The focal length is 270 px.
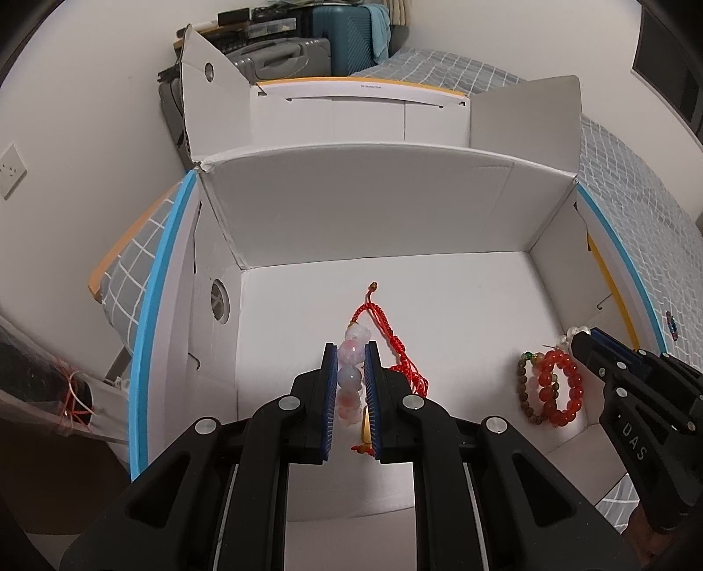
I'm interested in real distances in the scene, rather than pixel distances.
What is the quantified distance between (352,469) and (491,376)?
13.8 cm

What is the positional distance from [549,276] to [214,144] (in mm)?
358

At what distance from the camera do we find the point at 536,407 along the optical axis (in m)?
0.182

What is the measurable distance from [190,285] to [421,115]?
39.3cm

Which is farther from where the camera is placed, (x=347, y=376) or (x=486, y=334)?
(x=486, y=334)

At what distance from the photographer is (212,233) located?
0.176 metres

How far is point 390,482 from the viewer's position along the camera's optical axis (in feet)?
0.523

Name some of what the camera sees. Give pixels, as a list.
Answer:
- pink bead bracelet [350, 378]

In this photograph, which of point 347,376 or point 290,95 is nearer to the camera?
point 347,376

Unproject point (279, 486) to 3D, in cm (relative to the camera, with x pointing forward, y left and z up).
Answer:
(4.8, 1.6, -4.5)

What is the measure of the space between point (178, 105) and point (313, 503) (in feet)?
2.436

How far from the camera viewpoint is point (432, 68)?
2.173 ft

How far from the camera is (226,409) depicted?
0.164m

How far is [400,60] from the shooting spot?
700 millimetres

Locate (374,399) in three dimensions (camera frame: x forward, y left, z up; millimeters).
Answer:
(82, -8, -36)

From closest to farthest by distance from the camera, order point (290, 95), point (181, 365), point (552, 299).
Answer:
point (181, 365) < point (552, 299) < point (290, 95)

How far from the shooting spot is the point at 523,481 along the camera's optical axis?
1.82 inches

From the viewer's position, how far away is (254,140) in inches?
13.38
